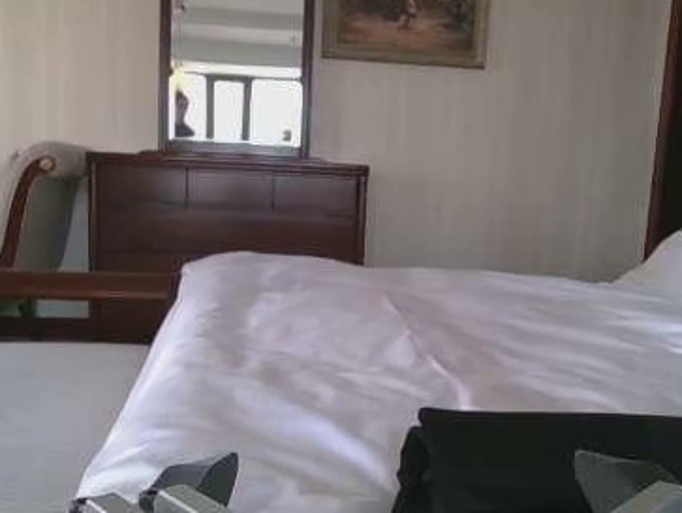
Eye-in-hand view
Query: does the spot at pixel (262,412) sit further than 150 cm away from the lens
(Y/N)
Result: N
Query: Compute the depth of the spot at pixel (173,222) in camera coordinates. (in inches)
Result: 123.6 in
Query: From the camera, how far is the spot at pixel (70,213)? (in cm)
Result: 331.0 cm
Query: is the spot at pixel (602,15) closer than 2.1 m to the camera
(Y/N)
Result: N
